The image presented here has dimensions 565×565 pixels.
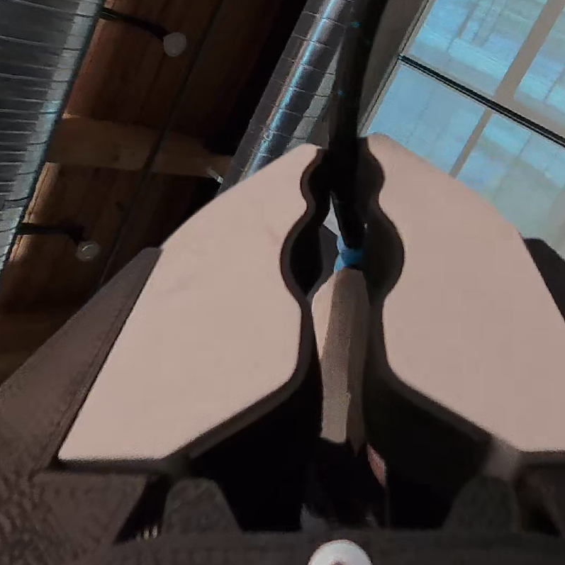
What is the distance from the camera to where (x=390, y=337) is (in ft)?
0.261

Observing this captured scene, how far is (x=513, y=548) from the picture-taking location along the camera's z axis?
2.17 inches

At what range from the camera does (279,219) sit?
0.334 ft

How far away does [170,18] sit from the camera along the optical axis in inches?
111.17

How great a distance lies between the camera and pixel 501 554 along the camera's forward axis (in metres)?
0.055

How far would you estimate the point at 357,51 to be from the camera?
0.392 feet

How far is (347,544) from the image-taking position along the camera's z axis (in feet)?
0.189
